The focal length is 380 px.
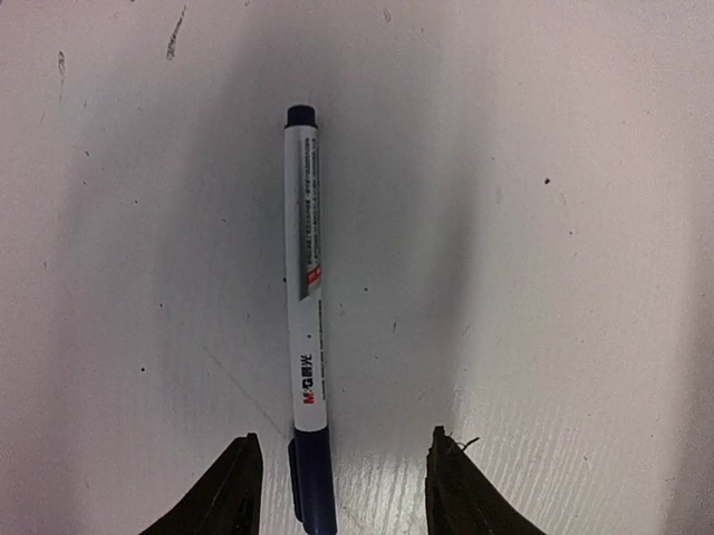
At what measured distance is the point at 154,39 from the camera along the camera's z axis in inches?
4.89

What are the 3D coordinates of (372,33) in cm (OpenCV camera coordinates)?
(0.9, -8.3, 12.2)

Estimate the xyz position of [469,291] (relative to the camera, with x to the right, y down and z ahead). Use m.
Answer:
(0.039, 0.010, 0.117)

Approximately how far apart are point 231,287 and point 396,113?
3.12 inches

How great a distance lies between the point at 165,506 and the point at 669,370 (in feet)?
0.694

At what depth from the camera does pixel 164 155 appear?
122mm

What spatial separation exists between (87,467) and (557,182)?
0.216m

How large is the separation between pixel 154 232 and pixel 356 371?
0.274ft

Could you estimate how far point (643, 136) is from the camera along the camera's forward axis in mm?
117

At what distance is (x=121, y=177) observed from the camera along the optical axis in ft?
0.400

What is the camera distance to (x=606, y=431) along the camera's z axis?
113 millimetres

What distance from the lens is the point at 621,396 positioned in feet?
0.373

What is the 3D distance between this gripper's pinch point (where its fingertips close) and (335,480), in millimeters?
33

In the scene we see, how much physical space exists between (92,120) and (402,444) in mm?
170

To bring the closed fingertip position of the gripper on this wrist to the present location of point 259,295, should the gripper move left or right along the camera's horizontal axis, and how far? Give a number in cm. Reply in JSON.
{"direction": "left", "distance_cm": 2.8}

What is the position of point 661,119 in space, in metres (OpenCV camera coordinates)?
(0.135, -0.061, 0.117)

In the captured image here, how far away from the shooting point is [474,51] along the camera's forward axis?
12.0 centimetres

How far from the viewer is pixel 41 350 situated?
0.394 feet

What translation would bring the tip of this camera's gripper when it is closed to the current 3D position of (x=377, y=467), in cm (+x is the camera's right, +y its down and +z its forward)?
(1.0, 1.8, 2.2)

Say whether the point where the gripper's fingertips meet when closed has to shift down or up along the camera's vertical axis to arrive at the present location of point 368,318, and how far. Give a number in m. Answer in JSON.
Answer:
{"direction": "up", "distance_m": 0.034}

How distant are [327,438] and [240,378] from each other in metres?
0.034

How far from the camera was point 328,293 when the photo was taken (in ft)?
0.388
